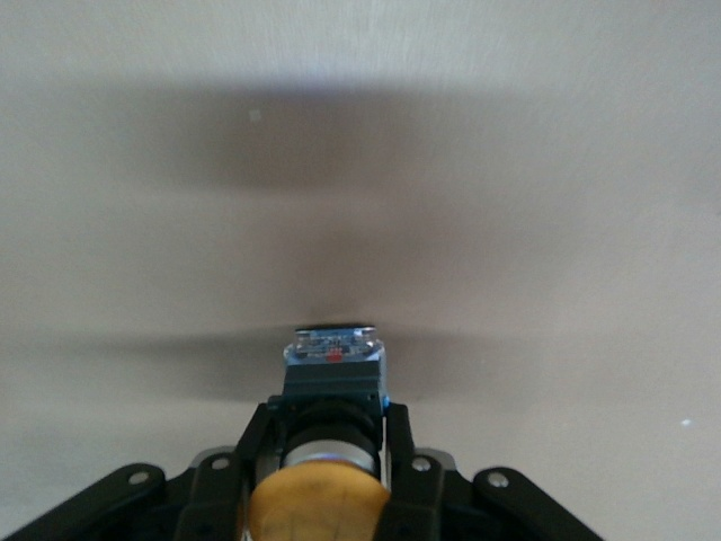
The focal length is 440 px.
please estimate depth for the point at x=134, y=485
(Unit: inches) Roughly 4.1 in from the viewpoint.
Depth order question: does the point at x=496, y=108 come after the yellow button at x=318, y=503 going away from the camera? Yes.
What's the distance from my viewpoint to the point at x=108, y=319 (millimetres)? Depth: 172 mm.
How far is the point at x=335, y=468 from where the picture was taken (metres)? I'd estimate 0.108 m.
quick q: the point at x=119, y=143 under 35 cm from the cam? Yes.
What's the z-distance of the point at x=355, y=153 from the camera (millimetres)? I'd say 153 mm.
